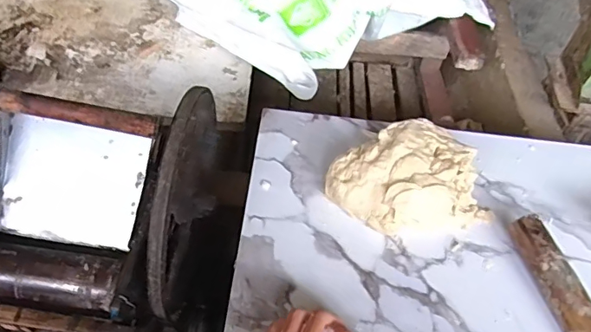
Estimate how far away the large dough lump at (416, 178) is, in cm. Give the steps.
Opposite edges: (324, 179), (476, 179)
Actual span ~ 17.3 cm
Span in pixels = 476 - 324 = 152 px
Focal length ~ 490 px
Distance from the camera = focal length * actual span / span in pixels = 490 * 17.3 / 152 = 55.8 cm
